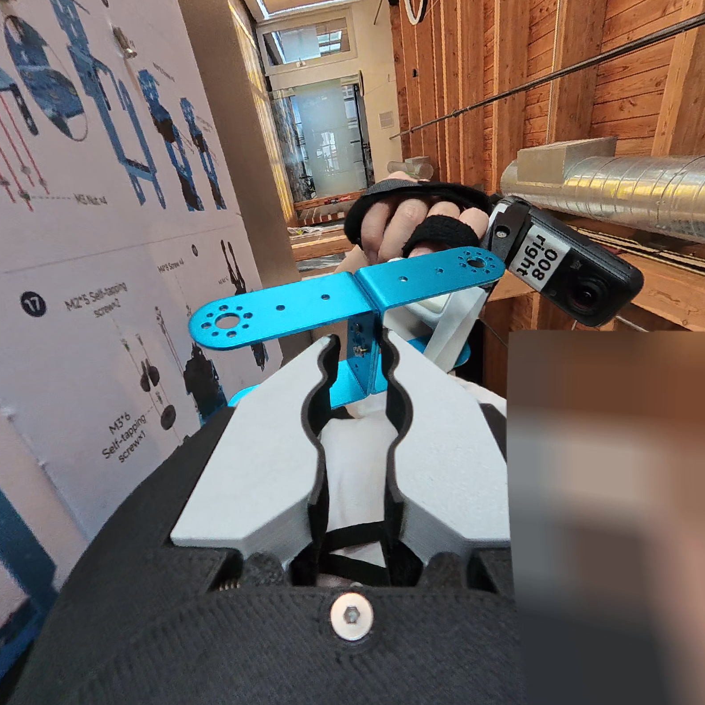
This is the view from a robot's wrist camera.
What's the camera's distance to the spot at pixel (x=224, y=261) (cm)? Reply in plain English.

The depth of the spot at pixel (x=224, y=261) is 20.2 centimeters.

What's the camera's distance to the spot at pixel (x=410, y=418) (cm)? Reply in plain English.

The depth of the spot at pixel (x=410, y=418) is 9.0 centimeters.

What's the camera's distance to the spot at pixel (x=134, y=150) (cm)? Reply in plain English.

The depth of the spot at pixel (x=134, y=150) is 13.1 centimeters.

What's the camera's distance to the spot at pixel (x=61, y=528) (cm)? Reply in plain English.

The depth of the spot at pixel (x=61, y=528) is 7.0 centimeters.

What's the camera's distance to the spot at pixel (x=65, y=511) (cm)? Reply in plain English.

The depth of the spot at pixel (x=65, y=511) is 7.2 centimeters.

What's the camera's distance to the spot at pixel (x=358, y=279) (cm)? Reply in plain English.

The depth of the spot at pixel (x=358, y=279) is 14.5 centimeters.

